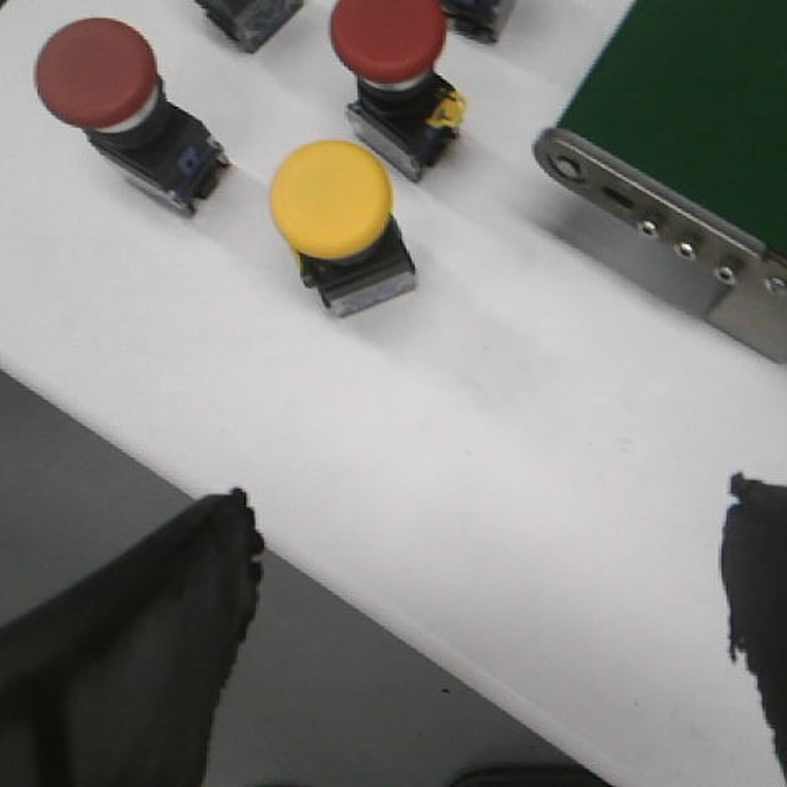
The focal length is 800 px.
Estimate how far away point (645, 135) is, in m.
0.260
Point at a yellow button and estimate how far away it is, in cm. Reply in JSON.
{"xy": [332, 187], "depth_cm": 24.9}
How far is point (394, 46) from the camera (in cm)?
26.0
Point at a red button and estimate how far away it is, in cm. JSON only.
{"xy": [95, 69], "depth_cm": 25.6}
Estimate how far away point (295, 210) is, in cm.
24.7
